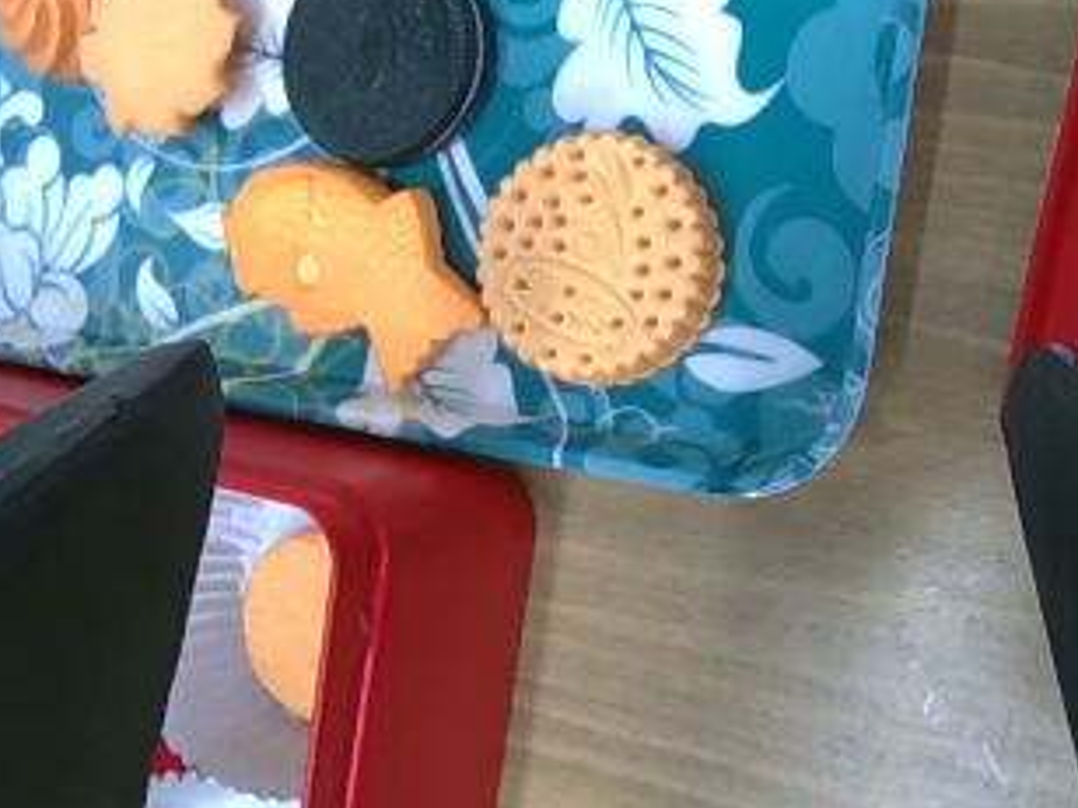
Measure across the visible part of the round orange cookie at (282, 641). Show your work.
Real size ≈ 3.4 cm
Opposite edges: (276, 698), (294, 538)
Size in pixels = √((294 − 276)² + (698 − 538)²) = 161 px
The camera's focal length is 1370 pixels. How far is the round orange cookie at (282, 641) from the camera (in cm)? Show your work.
Depth = focal length × real size / size in pixels = 1370 × 3.4 / 161 = 28.9 cm
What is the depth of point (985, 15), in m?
0.241
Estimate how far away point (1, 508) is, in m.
0.107
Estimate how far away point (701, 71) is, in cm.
25.9
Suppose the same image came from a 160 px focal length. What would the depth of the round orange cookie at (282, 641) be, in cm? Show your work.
Depth = focal length × real size / size in pixels = 160 × 3.4 / 161 = 3.4 cm
